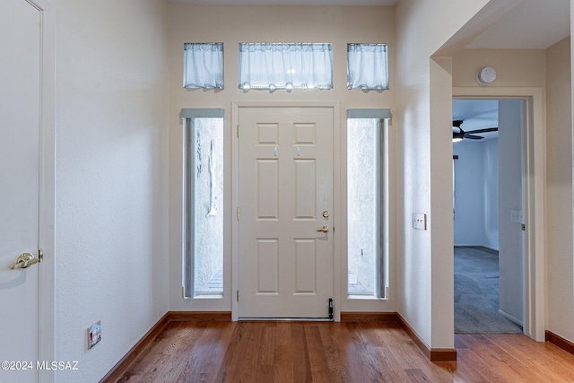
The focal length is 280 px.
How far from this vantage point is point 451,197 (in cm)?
207

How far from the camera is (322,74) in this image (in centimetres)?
285

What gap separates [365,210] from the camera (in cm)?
289

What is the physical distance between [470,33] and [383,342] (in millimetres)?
2409

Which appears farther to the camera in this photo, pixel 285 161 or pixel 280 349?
pixel 285 161

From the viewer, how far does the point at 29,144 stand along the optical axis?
1290mm

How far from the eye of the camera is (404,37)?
2633mm

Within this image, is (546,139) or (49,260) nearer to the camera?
(49,260)

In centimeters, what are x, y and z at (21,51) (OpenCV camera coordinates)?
(-119, -63, 124)

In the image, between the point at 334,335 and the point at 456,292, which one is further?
the point at 456,292

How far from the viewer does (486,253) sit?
614 centimetres

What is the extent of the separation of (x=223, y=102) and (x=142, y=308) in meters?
2.02

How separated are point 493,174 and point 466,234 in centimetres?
159

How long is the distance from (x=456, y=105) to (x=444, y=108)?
2857mm

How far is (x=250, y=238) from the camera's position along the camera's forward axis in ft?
9.20

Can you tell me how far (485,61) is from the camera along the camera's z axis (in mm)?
2572

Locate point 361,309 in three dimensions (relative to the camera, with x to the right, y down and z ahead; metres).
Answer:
(0.75, 1.19, 2.79)

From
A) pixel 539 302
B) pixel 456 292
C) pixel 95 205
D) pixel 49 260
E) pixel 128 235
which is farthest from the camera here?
pixel 456 292

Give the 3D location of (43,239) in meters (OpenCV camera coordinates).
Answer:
(-1.19, 0.23, 1.36)

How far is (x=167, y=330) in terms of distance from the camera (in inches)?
102

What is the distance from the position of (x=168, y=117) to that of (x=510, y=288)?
12.8 ft

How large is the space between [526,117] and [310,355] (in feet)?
9.35

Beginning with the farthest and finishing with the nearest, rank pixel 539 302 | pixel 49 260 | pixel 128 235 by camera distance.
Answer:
pixel 539 302
pixel 128 235
pixel 49 260
